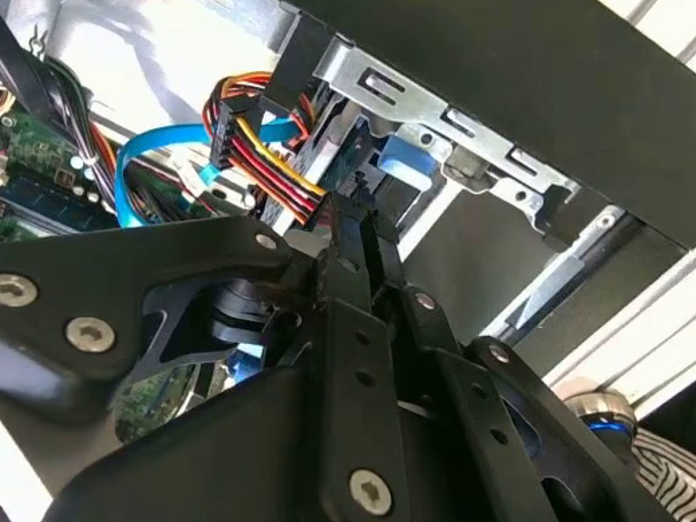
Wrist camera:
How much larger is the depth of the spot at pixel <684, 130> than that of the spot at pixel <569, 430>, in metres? 0.03
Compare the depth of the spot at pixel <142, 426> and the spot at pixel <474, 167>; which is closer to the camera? spot at pixel <474, 167>
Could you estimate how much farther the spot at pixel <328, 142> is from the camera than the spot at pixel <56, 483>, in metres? 0.11
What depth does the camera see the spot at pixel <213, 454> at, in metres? 0.07
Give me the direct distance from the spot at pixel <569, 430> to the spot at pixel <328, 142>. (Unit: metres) 0.11
